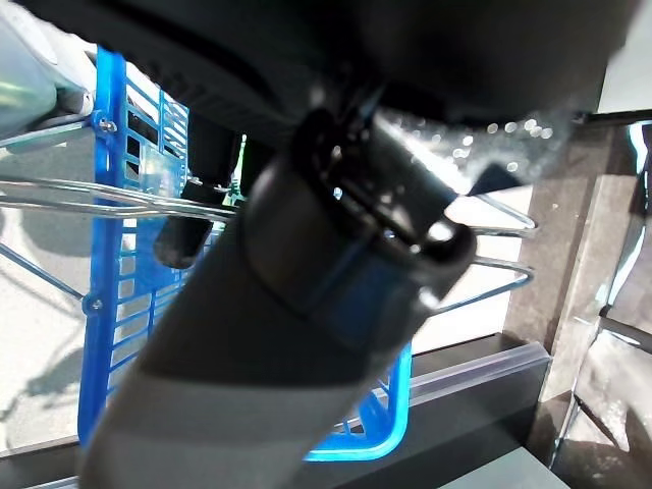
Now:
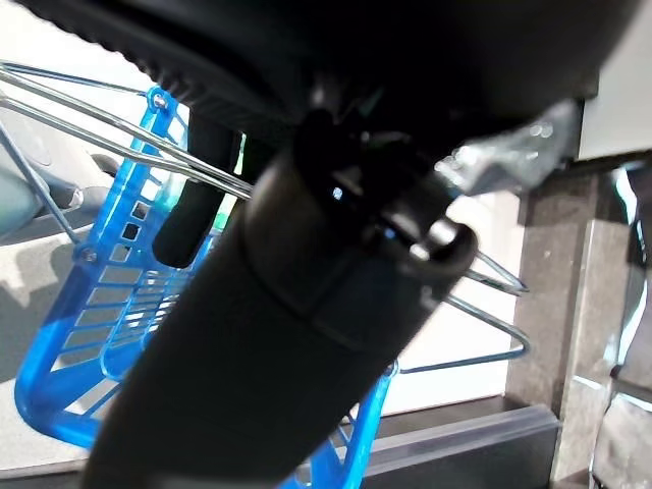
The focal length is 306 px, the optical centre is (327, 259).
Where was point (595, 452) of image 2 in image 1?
[578, 377]
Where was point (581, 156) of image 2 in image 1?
[600, 110]
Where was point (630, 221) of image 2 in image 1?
[638, 171]
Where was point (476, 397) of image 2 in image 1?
[477, 337]
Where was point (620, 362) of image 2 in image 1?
[610, 302]
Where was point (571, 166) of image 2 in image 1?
[588, 119]
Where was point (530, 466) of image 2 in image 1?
[522, 392]
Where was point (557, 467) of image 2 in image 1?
[545, 391]
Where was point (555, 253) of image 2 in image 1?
[563, 206]
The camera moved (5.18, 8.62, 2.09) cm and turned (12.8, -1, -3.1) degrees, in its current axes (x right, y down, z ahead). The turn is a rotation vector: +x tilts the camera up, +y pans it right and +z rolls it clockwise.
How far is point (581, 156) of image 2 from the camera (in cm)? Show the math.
Same point in image 1: (600, 110)
Lens distortion: small
Without the rotation = (600, 110) rotated by (-12.8, 1, 3.1) degrees = (595, 200)
Disparity in y = 200 − 156 = 44 px
Pixels from centre = 200 − 259 = -59 px
Depth = (focal length × move down − pixels from centre × move ahead) ÷ disparity = (306 × 8.62 − (-59) × 2.09) ÷ 44 = (2637.72 − (-123.31)) ÷ 44 = 2761.03 ÷ 44 = 62.8 cm
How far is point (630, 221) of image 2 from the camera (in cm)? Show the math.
Same point in image 1: (638, 171)
Lens distortion: small
Without the rotation = (638, 171) rotated by (-12.8, 1, 3.1) degrees = (641, 257)
Disparity in y = 257 − 221 = 36 px
Pixels from centre = 257 − 259 = -2 px
Depth = (focal length × move down − pixels from centre × move ahead) ÷ disparity = (306 × 8.62 − (-2) × 2.09) ÷ 36 = (2637.72 − (-4.18)) ÷ 36 = 2641.9 ÷ 36 = 73.4 cm
